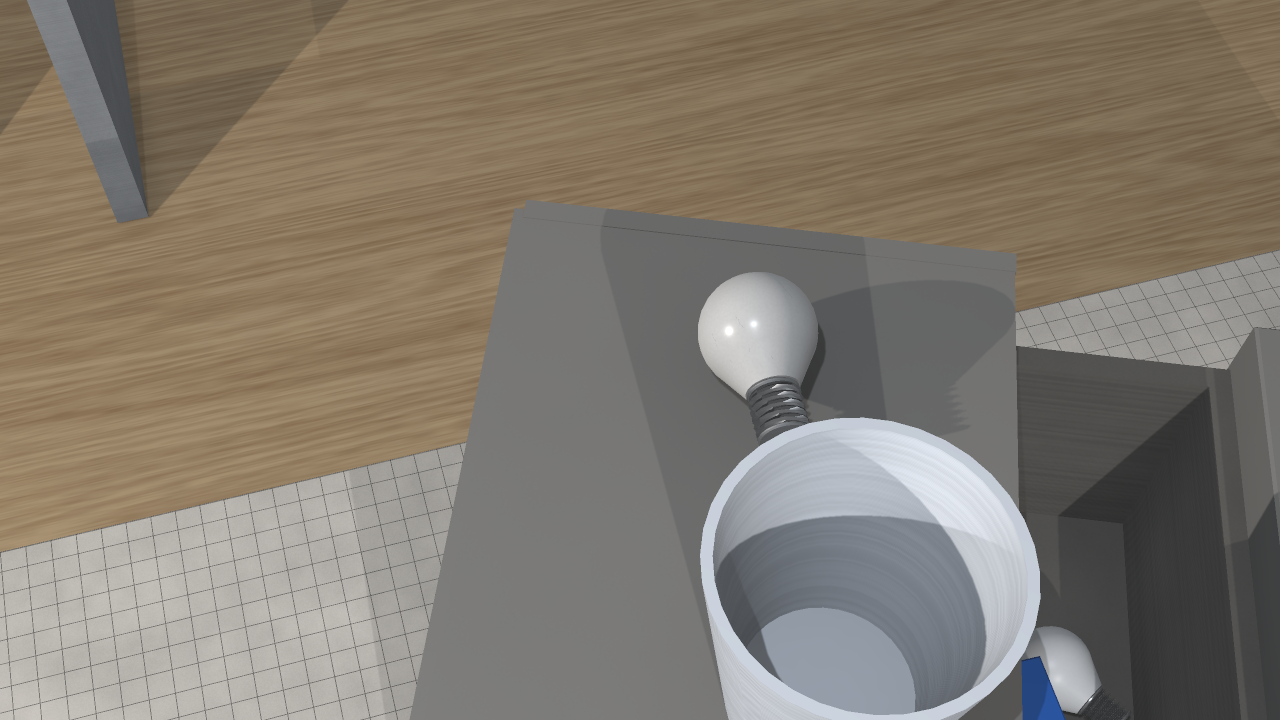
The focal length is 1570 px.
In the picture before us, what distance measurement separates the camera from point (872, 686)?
0.44m

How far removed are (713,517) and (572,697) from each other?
0.308ft

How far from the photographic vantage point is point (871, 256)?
0.53 metres

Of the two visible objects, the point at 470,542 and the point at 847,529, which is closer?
the point at 847,529

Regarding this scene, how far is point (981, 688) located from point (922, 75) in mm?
2052

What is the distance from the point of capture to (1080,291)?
6.923 ft

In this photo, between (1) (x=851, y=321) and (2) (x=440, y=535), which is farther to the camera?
(2) (x=440, y=535)

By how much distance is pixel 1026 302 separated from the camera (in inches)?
82.58

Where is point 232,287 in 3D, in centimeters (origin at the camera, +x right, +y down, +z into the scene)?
(-54.0, -9.6, 207.4)

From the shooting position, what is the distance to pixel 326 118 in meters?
2.24

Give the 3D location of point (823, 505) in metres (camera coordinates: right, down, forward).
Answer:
(0.049, 0.039, 0.416)

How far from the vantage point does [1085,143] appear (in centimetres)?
225.4

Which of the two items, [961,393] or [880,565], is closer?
[880,565]

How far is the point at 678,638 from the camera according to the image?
0.45 m

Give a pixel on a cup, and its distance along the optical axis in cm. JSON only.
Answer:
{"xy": [865, 577], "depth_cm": 43.9}

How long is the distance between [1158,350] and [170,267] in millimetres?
1434

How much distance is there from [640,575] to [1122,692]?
0.23m

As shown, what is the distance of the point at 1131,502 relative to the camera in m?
0.62
